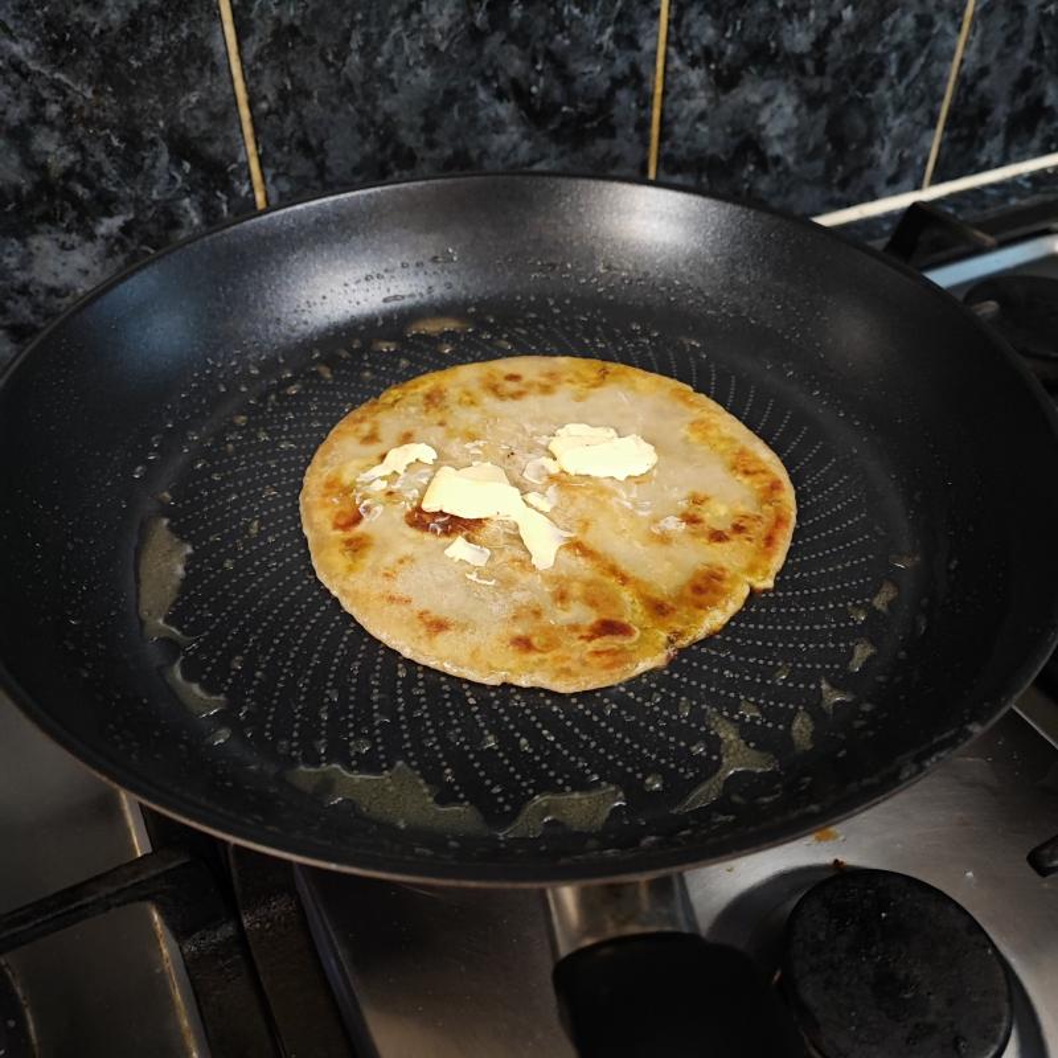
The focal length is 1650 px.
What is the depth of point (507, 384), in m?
0.566
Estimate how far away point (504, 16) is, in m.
0.600
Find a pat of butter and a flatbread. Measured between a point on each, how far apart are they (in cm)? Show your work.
Pat of butter: pixel (493, 504), depth ~ 51.4 cm
Flatbread: pixel (615, 527), depth ~ 51.7 cm
Gap in the image plane ~ 3.9 cm
Depth gap = 51.7 - 51.4 = 0.3 cm
Total distance = sqrt(gap in the image plane**2 + depth gap**2) = sqrt(3.9**2 + 0.3**2) = 3.9 cm
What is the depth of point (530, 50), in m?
0.613
